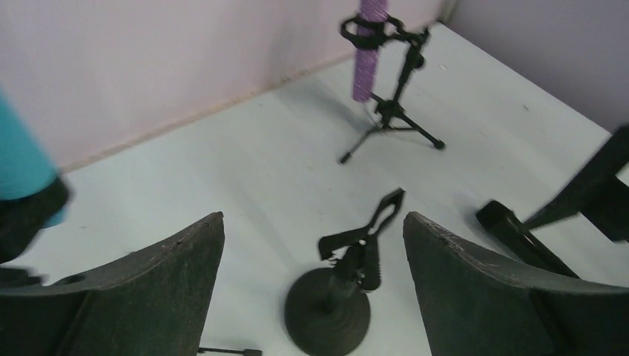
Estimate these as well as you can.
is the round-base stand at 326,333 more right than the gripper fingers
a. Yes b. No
a.
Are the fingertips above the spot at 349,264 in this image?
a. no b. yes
b.
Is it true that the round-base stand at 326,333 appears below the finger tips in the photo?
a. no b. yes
b.
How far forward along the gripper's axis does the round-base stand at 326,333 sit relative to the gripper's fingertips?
2.2cm
